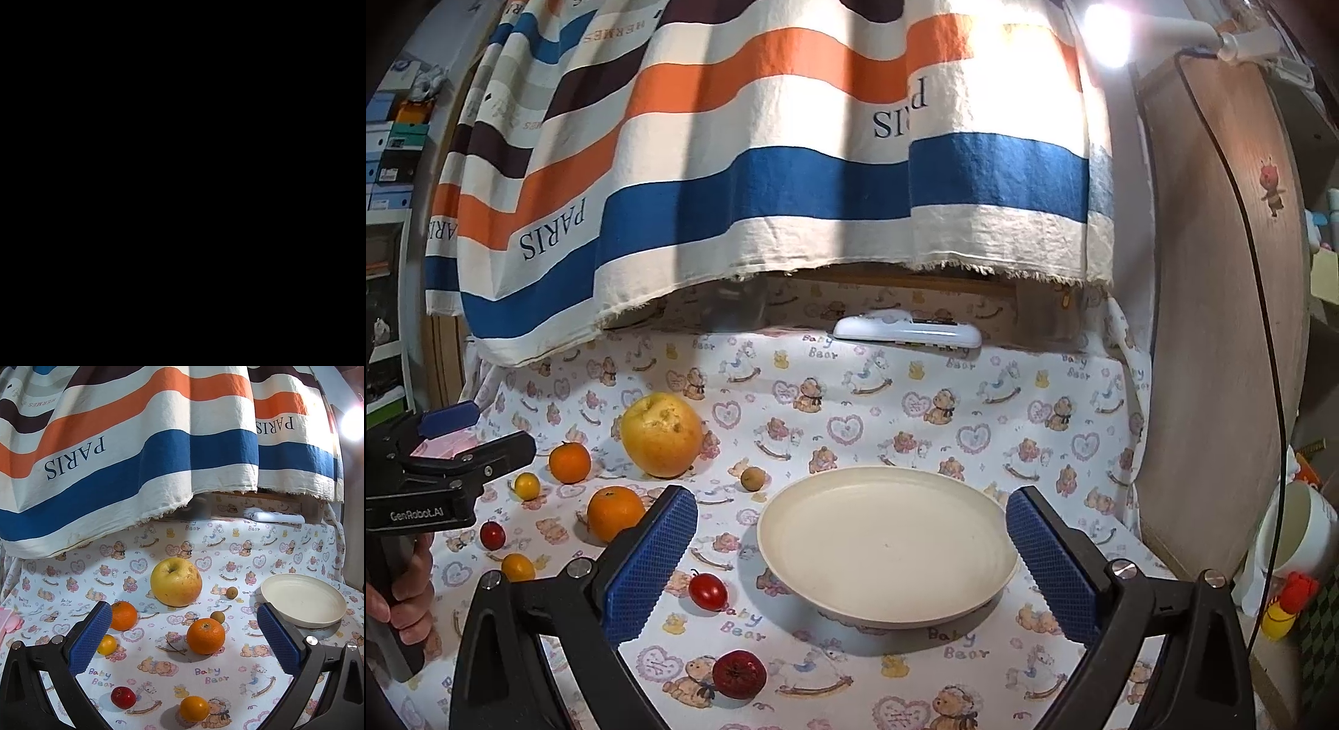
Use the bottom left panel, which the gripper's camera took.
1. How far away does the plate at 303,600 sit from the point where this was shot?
about 10.7 in
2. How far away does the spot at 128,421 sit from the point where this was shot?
about 8.6 in
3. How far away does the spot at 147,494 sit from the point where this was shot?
about 8.5 in
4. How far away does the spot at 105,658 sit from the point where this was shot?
about 6.8 in
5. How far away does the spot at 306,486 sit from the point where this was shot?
about 10.9 in
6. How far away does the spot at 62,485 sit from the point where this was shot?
about 9.1 in
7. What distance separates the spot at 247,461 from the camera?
about 9.5 in
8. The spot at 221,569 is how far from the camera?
about 14.1 in
